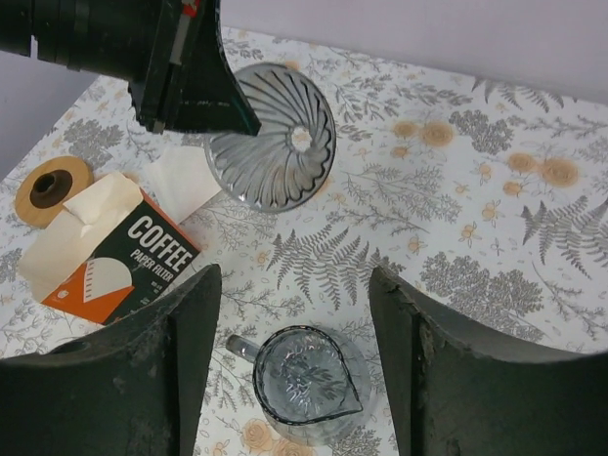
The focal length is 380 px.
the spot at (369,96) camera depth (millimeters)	550
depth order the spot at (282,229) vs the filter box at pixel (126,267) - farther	spot at (282,229)
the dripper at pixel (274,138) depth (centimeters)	30.3
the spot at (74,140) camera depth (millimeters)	620
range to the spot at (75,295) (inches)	14.3
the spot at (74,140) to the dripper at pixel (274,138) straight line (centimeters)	48.0
